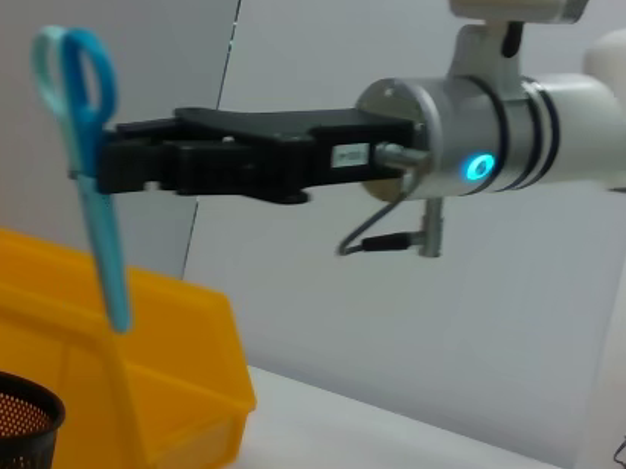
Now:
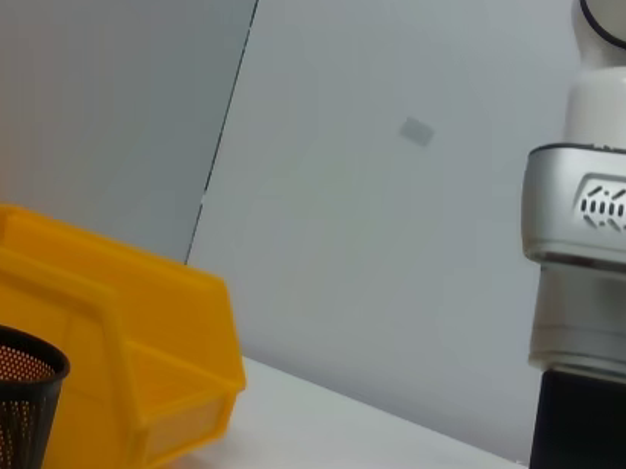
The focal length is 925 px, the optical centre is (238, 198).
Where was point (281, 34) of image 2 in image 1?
[268, 29]
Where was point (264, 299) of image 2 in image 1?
[268, 304]
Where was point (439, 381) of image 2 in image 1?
[454, 379]
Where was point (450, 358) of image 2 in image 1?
[464, 355]
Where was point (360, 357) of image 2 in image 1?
[371, 359]
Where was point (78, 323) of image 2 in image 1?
[74, 356]
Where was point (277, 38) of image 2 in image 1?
[265, 34]
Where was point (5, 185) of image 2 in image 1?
out of view
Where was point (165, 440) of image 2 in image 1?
out of view
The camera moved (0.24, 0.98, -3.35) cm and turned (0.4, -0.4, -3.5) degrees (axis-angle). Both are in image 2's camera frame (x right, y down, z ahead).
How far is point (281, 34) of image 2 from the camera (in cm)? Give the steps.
In image 1: (268, 29)
Lens distortion: small
Corrected for the turn = (268, 29) rotated by (-0.4, 0.4, 3.5) degrees = (284, 38)
Disparity in y = 38 - 34 = 4 px, too small to triangulate
Depth ≈ 95.4 cm
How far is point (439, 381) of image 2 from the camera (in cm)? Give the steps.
In image 1: (454, 379)
Lens distortion: small
Corrected for the turn = (454, 379) rotated by (-0.4, 0.4, 3.5) degrees = (449, 399)
Disparity in y = 399 - 381 = 18 px
Pixels from centre = 399 - 198 = 201 px
Depth = (focal length · move down - pixels from centre · move ahead) / disparity = (925 · 0.98 - 201 · (-3.35)) / 18 = (906.5 - (-673.35)) / 18 = 1579.85 / 18 = 87.8 cm
